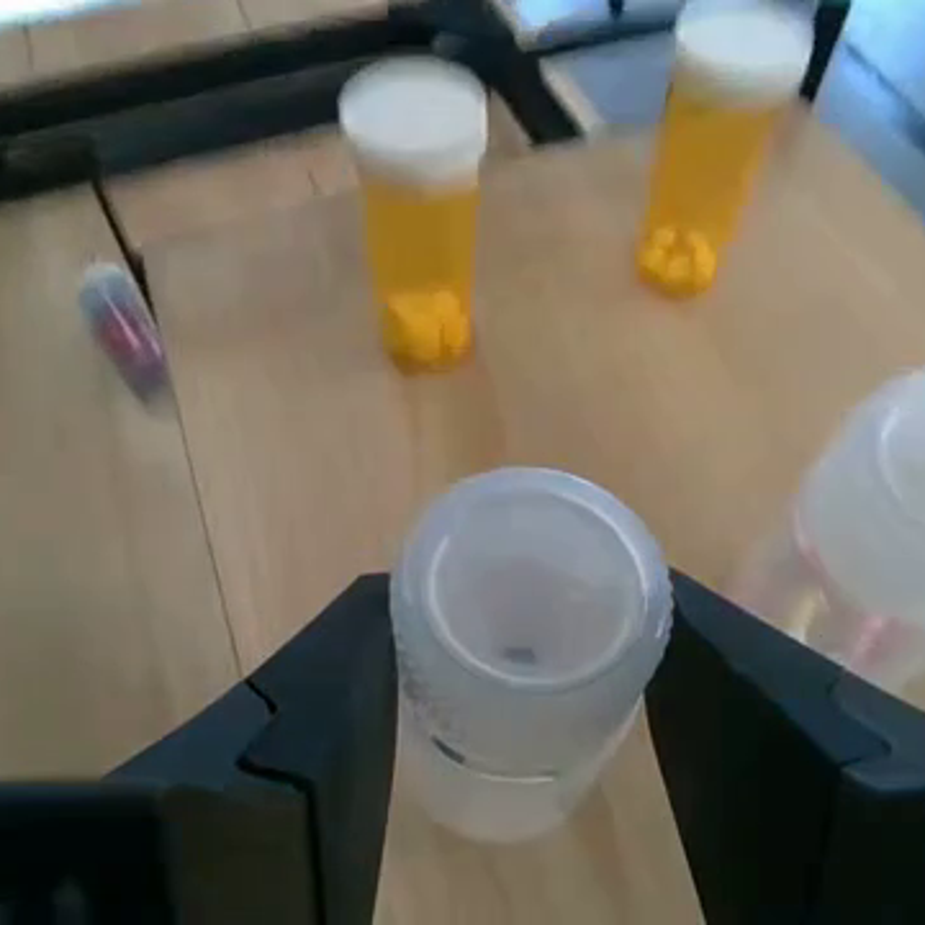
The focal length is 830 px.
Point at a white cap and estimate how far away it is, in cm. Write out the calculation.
Location: (414, 101)
Edges: (340, 120), (486, 120)
Size in the image = 486 - 340 = 146 px
Physical size ≈ 2.6 cm
Distance = focal length · physical size / size in the image = 830 · 2.6 / 146 = 14.8 cm
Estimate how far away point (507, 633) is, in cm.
9.3
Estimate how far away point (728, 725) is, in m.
0.075
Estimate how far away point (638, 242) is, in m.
0.214
